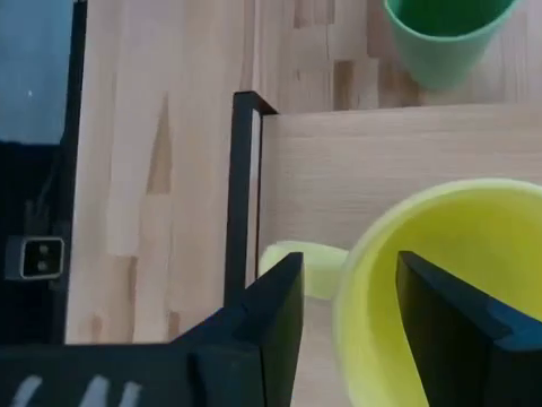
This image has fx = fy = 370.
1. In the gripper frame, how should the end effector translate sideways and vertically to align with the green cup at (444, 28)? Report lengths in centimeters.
right by 9.9 cm, then up by 8.9 cm
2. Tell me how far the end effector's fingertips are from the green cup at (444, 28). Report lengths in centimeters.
29.7 cm
